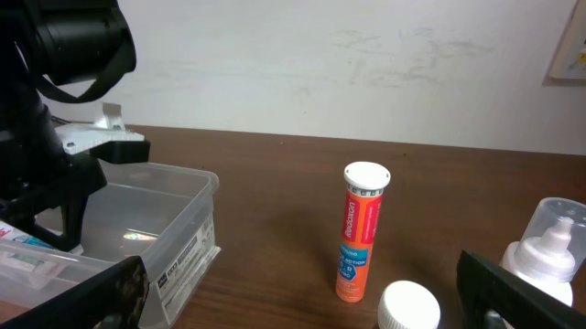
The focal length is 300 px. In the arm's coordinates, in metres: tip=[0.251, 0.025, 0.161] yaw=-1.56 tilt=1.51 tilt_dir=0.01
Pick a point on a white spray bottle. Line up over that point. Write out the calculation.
White spray bottle: pixel (549, 249)
Spot straight below the gripper: below the image
Offset right in the image ~ 0.160 m
Offset up in the image ~ 0.068 m
Image right, in the arm's axes = (cos(yaw), sin(yaw)) = (cos(-1.56), sin(-1.56)) = (0.011, -1.000)
Image up, in the arm's axes = (-sin(yaw), cos(yaw)) = (1.000, 0.011)
Move = offset right * image right + offset up * image up = 0.160 * (0.011, -1.000) + 0.068 * (1.000, 0.011) = (0.070, -0.159) m
New position = tip + move = (0.251, 0.025) + (0.070, -0.159) = (0.321, -0.134) m
Distance to move = sqrt(0.070**2 + (-0.159)**2) = 0.174 m
Already lined up (within 0.02 m)? 0.174 >= 0.02, so no
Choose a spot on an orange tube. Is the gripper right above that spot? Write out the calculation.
Orange tube: pixel (362, 232)
Spot straight below the gripper: below the image
Offset right in the image ~ 0.057 m
Offset up in the image ~ 0.116 m
Image right, in the arm's axes = (cos(yaw), sin(yaw)) = (cos(-1.56), sin(-1.56)) = (0.011, -1.000)
Image up, in the arm's axes = (-sin(yaw), cos(yaw)) = (1.000, 0.011)
Move = offset right * image right + offset up * image up = 0.057 * (0.011, -1.000) + 0.116 * (1.000, 0.011) = (0.117, -0.056) m
New position = tip + move = (0.251, 0.025) + (0.117, -0.056) = (0.368, -0.031) m
Distance to move = sqrt(0.117**2 + (-0.056)**2) = 0.130 m
Lined up (within 0.02 m)? 0.130 >= 0.02, so no
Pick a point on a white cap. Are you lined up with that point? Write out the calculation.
White cap: pixel (409, 307)
Spot straight below the gripper: below the image
Offset right in the image ~ 0.061 m
Offset up in the image ~ 0.031 m
Image right, in the arm's axes = (cos(yaw), sin(yaw)) = (cos(-1.56), sin(-1.56)) = (0.011, -1.000)
Image up, in the arm's axes = (-sin(yaw), cos(yaw)) = (1.000, 0.011)
Move = offset right * image right + offset up * image up = 0.061 * (0.011, -1.000) + 0.031 * (1.000, 0.011) = (0.032, -0.061) m
New position = tip + move = (0.251, 0.025) + (0.032, -0.061) = (0.283, -0.036) m
Distance to move = sqrt(0.032**2 + (-0.061)**2) = 0.069 m
Lined up (within 0.02 m)? 0.069 >= 0.02, so no
